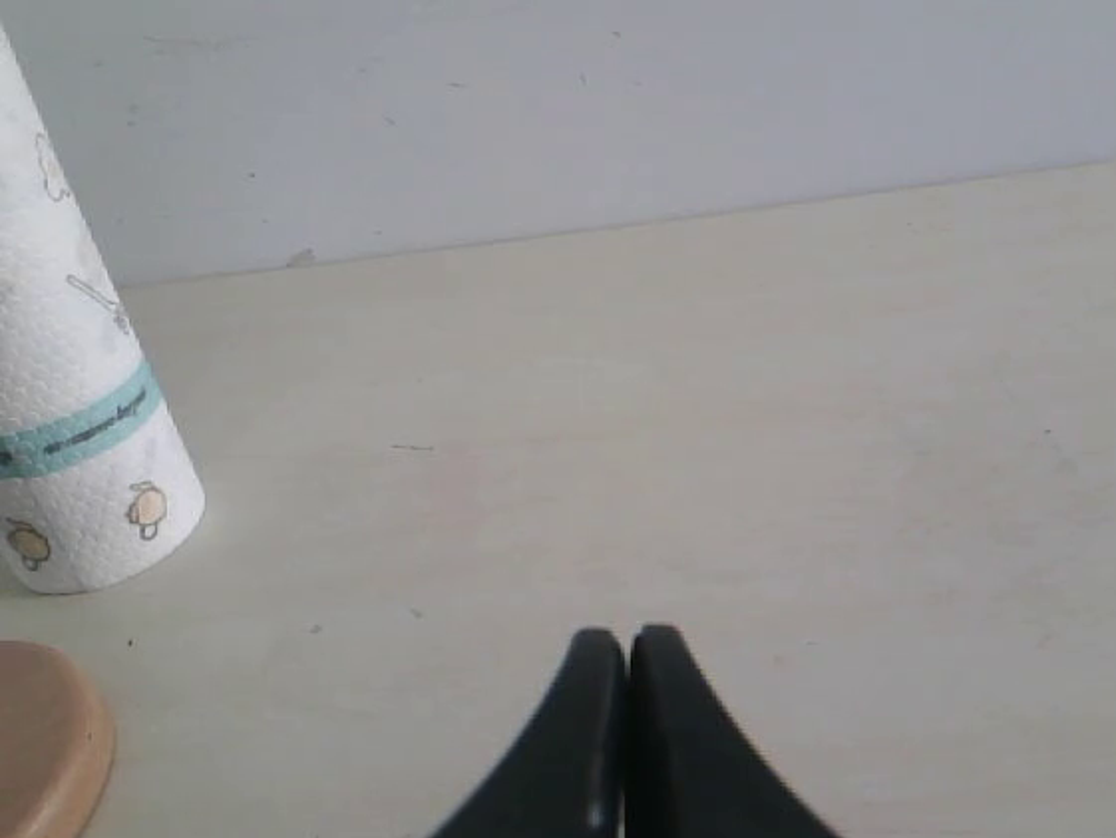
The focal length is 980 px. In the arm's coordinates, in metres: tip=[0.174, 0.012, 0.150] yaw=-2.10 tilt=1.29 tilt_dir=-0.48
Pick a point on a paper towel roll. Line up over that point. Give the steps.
Paper towel roll: at (100, 486)
Going straight down, the gripper lands: below the picture
Error right in the picture ≈ -0.234 m
Error up in the picture ≈ 0.232 m
Picture right, in the arm's axes = (cos(yaw), sin(yaw)) = (cos(-2.10), sin(-2.10)) = (-0.505, -0.863)
Picture up, in the arm's axes = (-sin(yaw), cos(yaw)) = (0.863, -0.505)
Move = error right × picture right + error up × picture up = -0.234 × (-0.505, -0.863) + 0.232 × (0.863, -0.505) = (0.318, 0.085) m
New position = tip + move = (0.174, 0.012) + (0.318, 0.085) = (0.492, 0.097) m
Length of the move = √(0.318² + 0.085²) = 0.329 m
Lined up already (within 0.02 m)? 0.329 ≥ 0.02, so no
